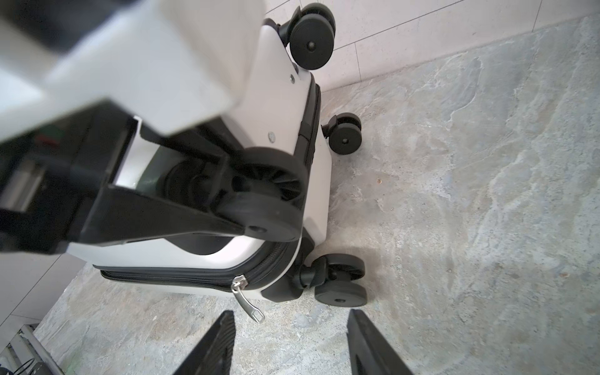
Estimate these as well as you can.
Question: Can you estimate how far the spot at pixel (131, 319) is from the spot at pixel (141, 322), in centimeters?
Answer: About 3.3 cm

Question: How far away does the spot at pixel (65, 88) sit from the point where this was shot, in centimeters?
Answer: About 5.0 cm

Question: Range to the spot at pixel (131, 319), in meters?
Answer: About 0.395 m

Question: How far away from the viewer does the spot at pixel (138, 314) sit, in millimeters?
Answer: About 395 mm

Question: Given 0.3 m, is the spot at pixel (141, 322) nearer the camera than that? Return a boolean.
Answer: False

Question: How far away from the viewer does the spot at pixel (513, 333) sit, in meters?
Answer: About 0.181 m

